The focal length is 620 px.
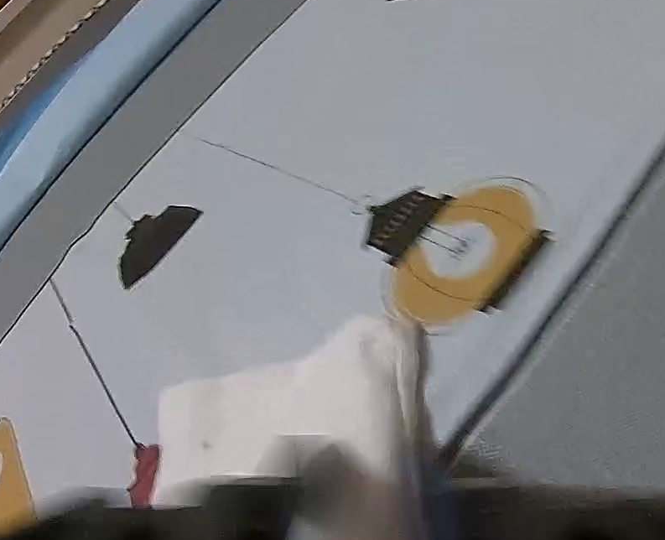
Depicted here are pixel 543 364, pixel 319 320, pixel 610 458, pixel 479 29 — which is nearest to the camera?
pixel 610 458

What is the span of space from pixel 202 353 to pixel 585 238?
162 millimetres

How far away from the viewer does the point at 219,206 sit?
1.075 ft

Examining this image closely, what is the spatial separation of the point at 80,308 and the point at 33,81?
82.6 centimetres

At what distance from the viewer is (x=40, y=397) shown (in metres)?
0.327

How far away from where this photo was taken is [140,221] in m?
0.377

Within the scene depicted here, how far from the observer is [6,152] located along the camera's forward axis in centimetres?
71.2

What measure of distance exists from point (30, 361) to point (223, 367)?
18.7 centimetres

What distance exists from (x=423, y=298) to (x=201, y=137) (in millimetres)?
243

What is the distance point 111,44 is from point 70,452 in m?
0.568

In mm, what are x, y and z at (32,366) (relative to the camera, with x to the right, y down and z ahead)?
(-188, 58, 356)

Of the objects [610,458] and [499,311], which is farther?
[499,311]

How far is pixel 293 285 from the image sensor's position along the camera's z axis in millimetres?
253

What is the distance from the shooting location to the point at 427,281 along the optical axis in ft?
0.698

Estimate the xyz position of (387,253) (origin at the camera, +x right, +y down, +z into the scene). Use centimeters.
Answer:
(2.0, -0.6, 23.3)

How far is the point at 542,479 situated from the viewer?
14.9 cm

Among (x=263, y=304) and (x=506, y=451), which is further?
(x=263, y=304)

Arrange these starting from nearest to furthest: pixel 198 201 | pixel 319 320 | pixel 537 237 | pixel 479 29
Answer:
pixel 537 237 → pixel 319 320 → pixel 479 29 → pixel 198 201

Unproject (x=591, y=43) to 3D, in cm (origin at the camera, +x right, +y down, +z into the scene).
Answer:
(10.8, -9.8, 23.8)

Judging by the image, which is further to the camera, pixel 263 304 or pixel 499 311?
pixel 263 304

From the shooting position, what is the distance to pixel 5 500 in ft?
0.953

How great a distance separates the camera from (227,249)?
29.9 cm

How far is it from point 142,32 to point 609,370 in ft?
2.072
